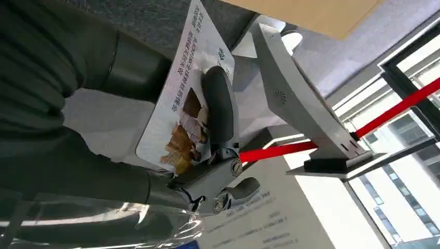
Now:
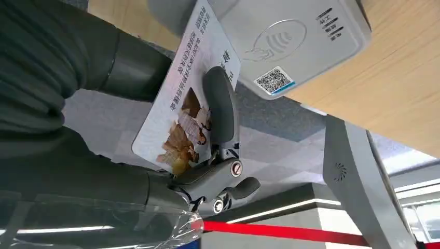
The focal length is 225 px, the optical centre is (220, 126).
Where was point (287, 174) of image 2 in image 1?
[244, 125]
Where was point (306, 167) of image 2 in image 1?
[257, 114]
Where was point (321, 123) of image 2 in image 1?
[255, 66]
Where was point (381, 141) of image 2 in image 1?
[310, 69]
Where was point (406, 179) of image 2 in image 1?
[336, 98]
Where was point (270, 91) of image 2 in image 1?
out of view
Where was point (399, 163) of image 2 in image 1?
[329, 85]
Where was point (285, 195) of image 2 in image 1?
[248, 146]
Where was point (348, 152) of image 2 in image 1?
[282, 79]
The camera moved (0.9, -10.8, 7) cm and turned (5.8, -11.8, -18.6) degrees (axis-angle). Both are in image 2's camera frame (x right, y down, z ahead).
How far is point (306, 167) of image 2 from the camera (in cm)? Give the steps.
In image 1: (257, 114)
Lens distortion: small
Without the rotation = (257, 114) rotated by (-5.8, 11.8, 18.6) degrees = (305, 157)
Shift in y = 157 - 167 = -10 px
Pixels from centre = 157 - 126 = 31 px
Depth = (focal length · move down - pixels from centre · move ahead) / shift = (225 · (-10.8) - 31 · 7) / (-10) = (-2430 - 217) / (-10) = -2647 / (-10) = 264.7 cm
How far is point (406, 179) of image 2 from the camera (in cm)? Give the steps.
In image 1: (336, 98)
Lens distortion: small
Without the rotation = (336, 98) rotated by (-5.8, 11.8, 18.6) degrees = (402, 170)
Shift in y = 170 - 179 = -9 px, too small to triangulate
Estimated depth ≈ 286.5 cm
